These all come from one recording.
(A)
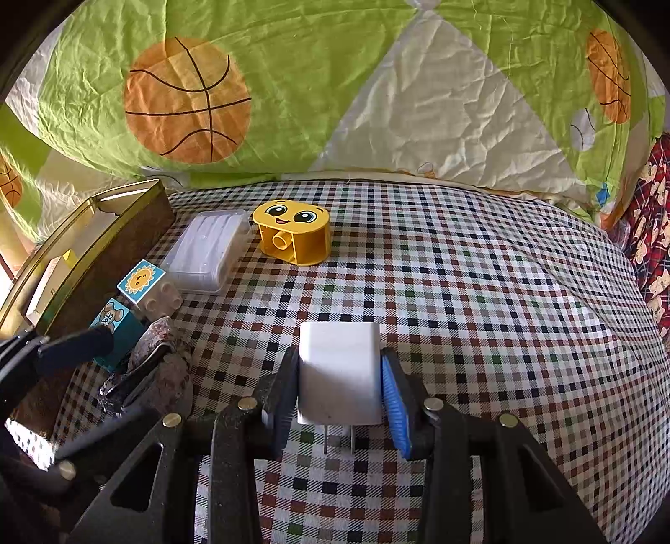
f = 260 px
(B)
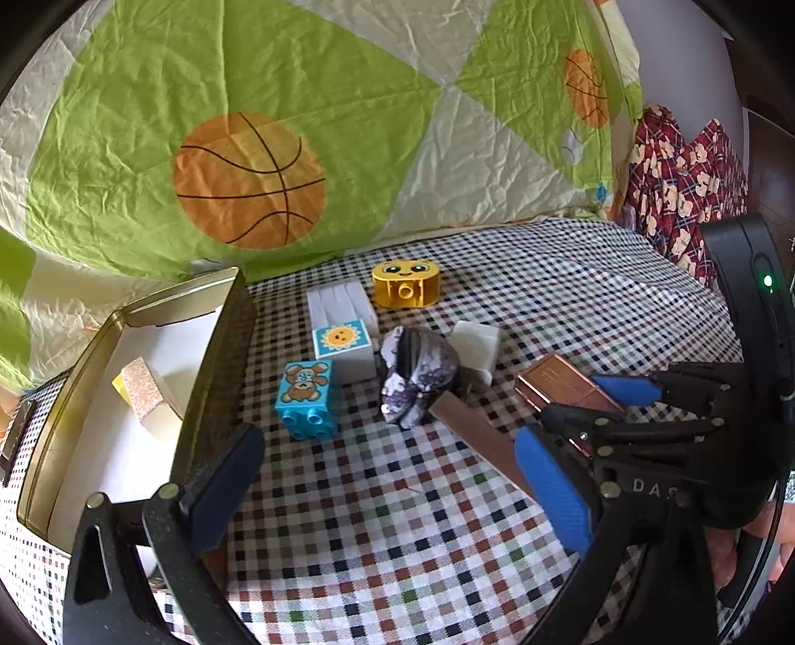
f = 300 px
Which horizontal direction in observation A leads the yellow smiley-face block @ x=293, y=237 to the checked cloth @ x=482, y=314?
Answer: right
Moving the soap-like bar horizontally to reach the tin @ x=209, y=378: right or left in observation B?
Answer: left
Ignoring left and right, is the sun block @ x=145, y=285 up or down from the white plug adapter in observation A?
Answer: up
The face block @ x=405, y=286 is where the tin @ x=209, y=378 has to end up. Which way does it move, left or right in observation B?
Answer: right
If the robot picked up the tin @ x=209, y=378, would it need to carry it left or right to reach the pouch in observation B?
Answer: right
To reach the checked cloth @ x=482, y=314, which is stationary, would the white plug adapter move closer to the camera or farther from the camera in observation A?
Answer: farther
